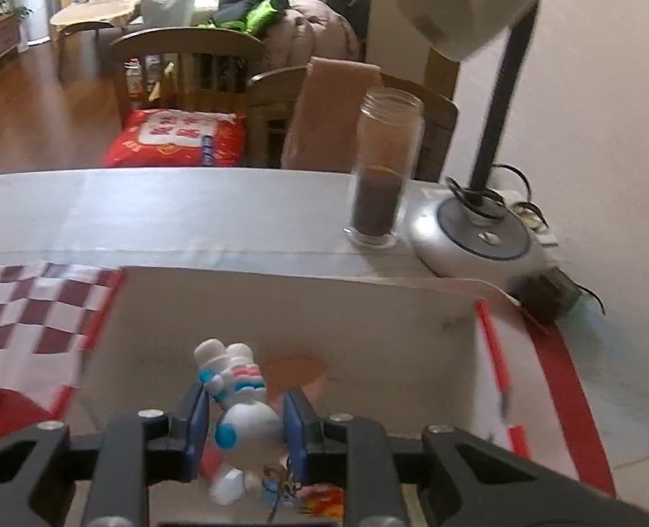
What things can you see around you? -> I can see a small white and blue figure in my gripper, an open box, a clear jar with dark contents, a lamp, a table, chairs, a pink cloth and a red package.
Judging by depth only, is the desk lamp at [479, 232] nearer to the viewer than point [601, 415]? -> no
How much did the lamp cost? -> I can't tell from a photo.
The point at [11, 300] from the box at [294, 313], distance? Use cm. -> 30.3cm
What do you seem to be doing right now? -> I seem to be either putting a small figure into an open box or taking it out.
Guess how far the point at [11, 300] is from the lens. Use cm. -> 39.5cm
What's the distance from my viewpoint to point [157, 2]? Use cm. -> 201.2cm
